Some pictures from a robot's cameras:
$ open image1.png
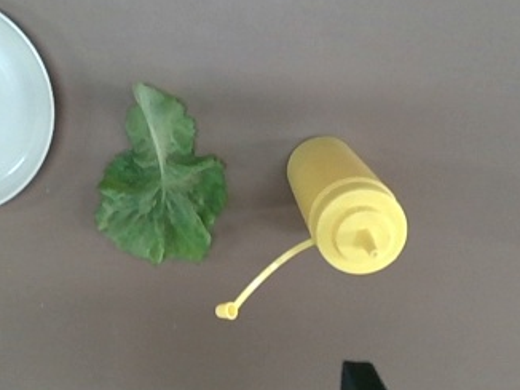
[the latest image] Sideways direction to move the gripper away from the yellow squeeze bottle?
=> left
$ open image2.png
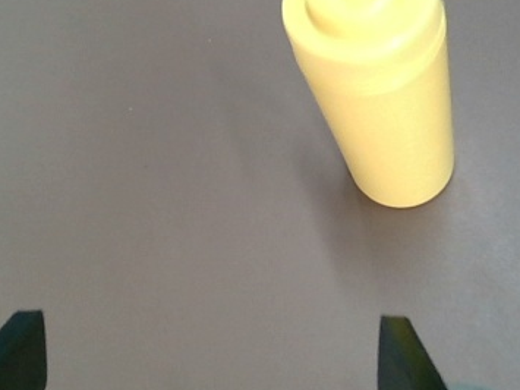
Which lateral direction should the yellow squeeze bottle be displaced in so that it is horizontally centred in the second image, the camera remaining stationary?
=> left
